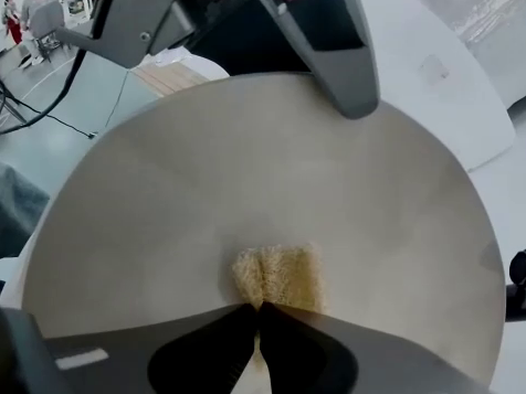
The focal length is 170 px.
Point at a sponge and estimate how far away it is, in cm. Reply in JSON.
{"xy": [279, 276], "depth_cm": 10.3}
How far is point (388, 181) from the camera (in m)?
0.105
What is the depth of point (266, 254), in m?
0.104
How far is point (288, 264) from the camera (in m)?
0.104
